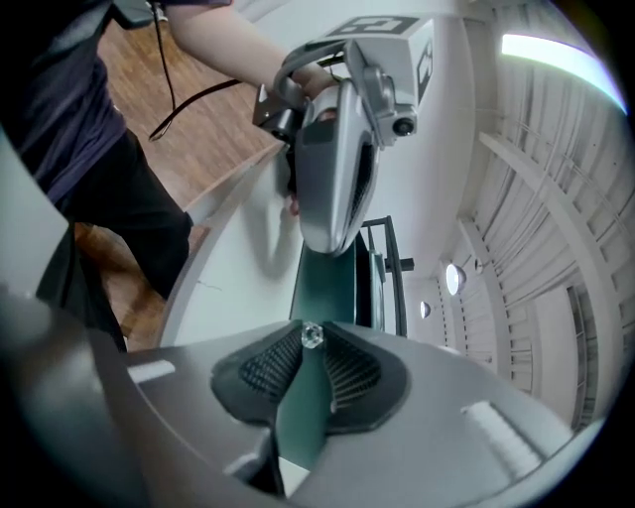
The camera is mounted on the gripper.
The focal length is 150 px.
[request] Is pixel (293, 265) farther from the camera than pixel (229, 324), or is it the other way around?
[reply] pixel (293, 265)
[request] If I'm looking through this camera, how far away is the green panel at (323, 279)? Answer in millimeters. No need to be exact.
[reply] 160
[request] Pixel (293, 225) and pixel (301, 288): which is further from the camera?
[reply] pixel (293, 225)
[request] What's the distance from my viewpoint to pixel (221, 287)? Answer in millimeters. No need to be exact.
[reply] 92
[request] Pixel (313, 262) or pixel (240, 302): which one is farther away from the camera?
[reply] pixel (313, 262)
